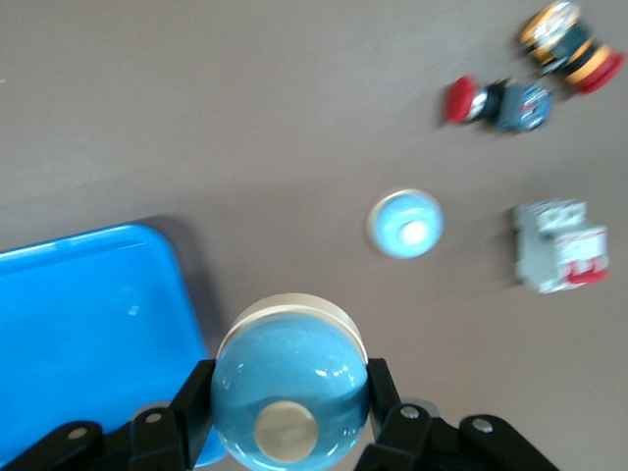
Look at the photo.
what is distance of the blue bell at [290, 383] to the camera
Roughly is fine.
5 inches.

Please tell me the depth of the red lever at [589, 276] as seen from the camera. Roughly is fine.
12 inches.

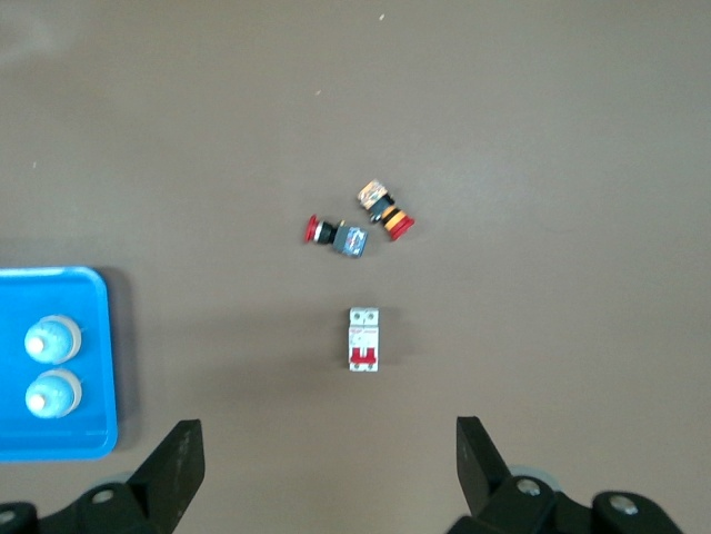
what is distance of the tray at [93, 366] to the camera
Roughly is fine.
24 inches.

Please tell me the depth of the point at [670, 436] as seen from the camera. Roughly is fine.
23 inches.

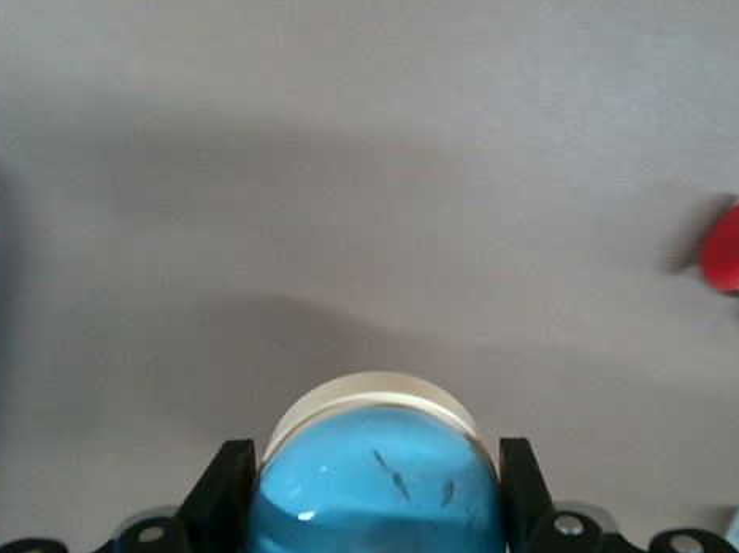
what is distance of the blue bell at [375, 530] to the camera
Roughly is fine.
5 inches.

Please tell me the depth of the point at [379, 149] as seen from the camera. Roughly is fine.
9 inches.

